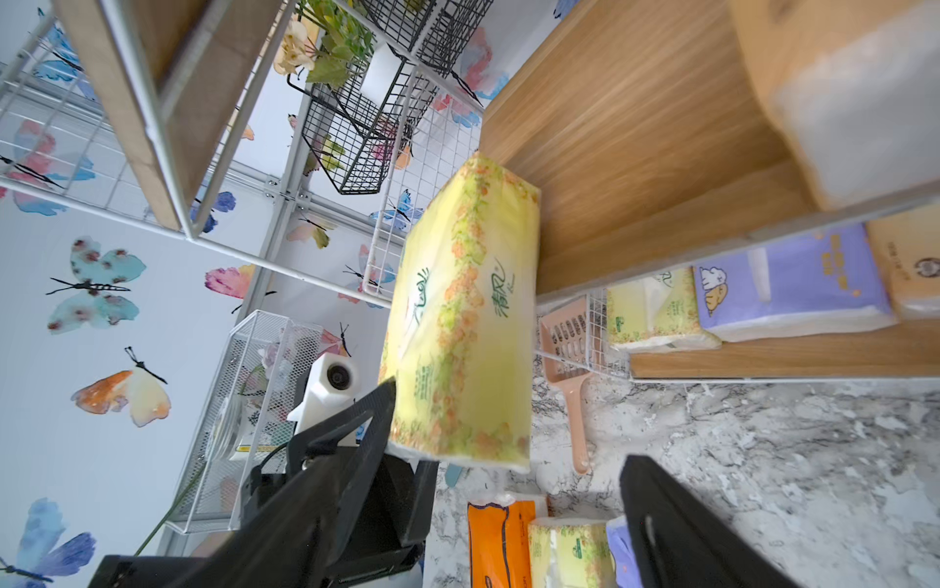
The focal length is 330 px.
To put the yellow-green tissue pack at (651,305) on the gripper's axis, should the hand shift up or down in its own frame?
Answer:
down
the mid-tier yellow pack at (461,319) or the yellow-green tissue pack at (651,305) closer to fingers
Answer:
the mid-tier yellow pack
